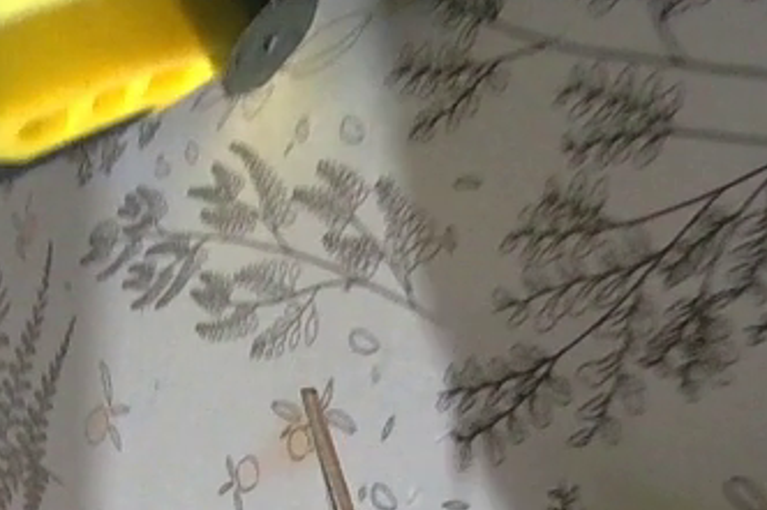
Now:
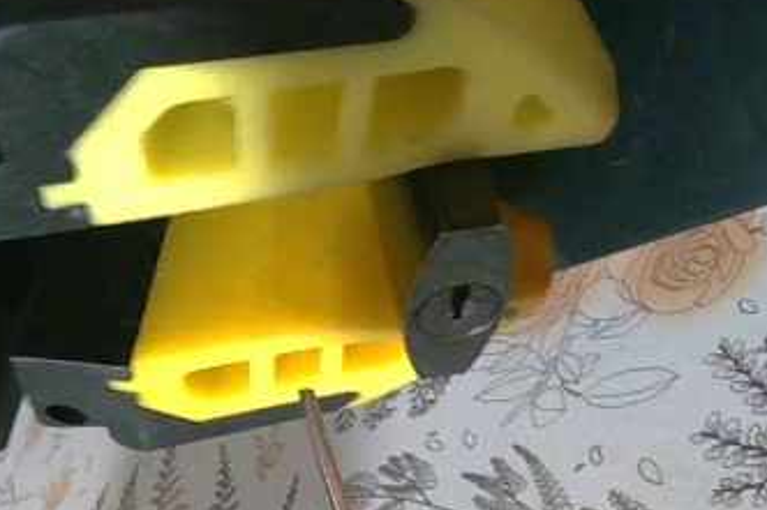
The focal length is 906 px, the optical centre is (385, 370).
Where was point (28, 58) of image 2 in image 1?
moved
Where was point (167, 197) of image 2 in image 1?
moved
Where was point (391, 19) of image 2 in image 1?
moved
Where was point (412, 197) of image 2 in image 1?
moved
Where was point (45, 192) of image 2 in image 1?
moved
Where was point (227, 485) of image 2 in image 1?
out of view
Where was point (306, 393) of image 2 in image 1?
moved
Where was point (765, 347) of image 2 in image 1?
out of view
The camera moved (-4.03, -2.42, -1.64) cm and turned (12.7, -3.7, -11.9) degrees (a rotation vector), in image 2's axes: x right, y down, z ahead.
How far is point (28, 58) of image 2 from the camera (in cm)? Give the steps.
Match in image 1: it moved, so can't triangulate
Depth ≈ 7.7 cm
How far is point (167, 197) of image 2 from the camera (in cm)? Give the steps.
Match in image 1: it moved, so can't triangulate
Depth ≈ 9.4 cm
